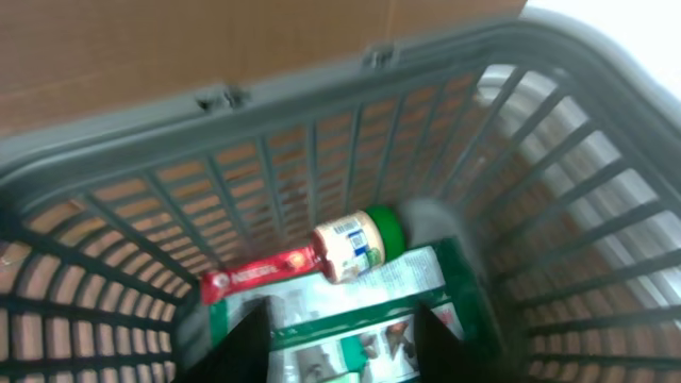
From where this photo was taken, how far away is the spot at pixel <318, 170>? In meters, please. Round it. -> Around 0.29 meters
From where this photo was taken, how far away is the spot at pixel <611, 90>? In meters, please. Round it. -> Around 0.24 meters
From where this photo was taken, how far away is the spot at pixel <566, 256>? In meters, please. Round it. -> Around 0.32 meters
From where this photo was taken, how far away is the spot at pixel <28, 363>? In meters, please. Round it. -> Around 0.19 meters
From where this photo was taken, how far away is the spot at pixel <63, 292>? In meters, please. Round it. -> Around 0.22 meters
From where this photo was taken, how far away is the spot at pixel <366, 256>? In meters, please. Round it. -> Around 0.36 meters
